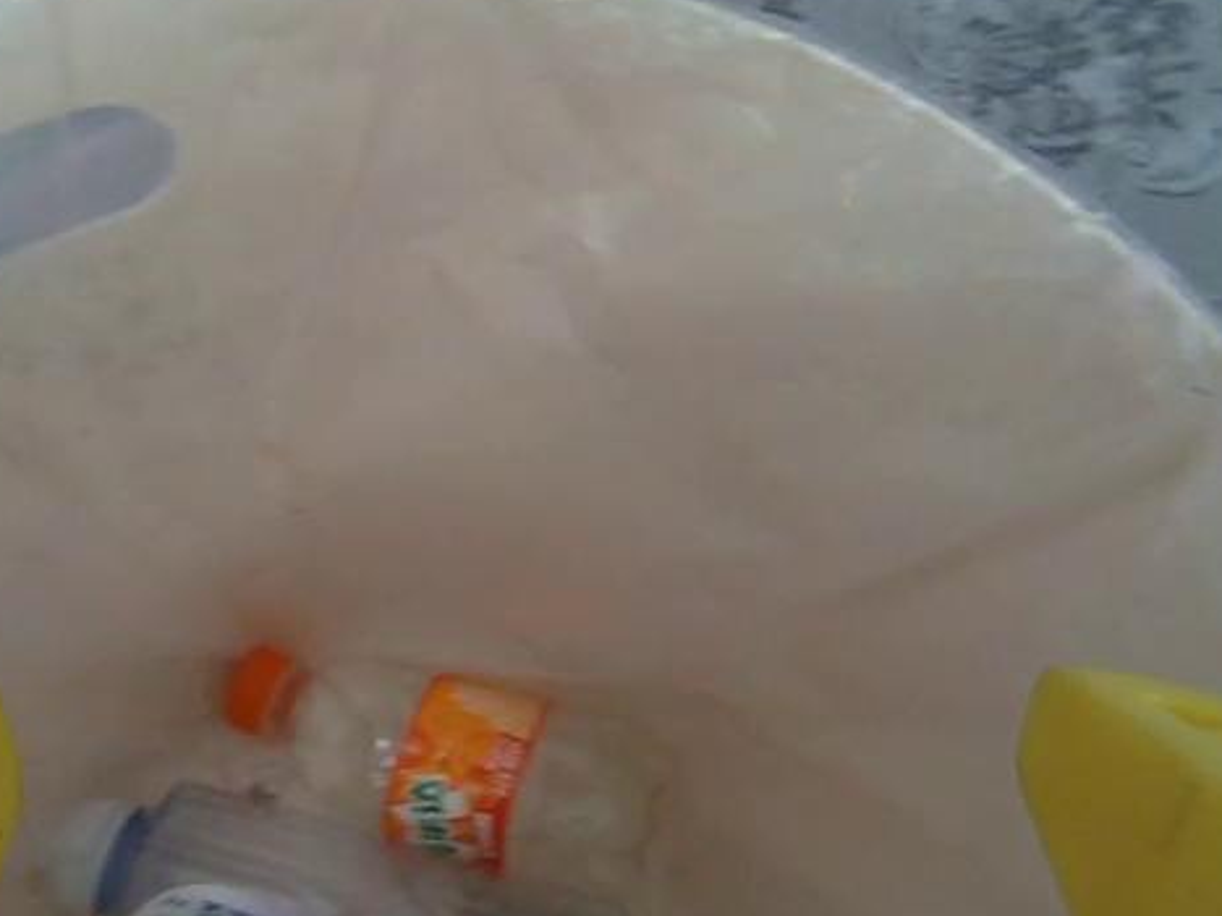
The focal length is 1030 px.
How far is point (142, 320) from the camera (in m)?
0.219
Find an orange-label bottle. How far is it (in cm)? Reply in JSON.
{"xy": [453, 762], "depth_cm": 33.5}
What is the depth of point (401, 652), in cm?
35.5
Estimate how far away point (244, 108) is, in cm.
18.7
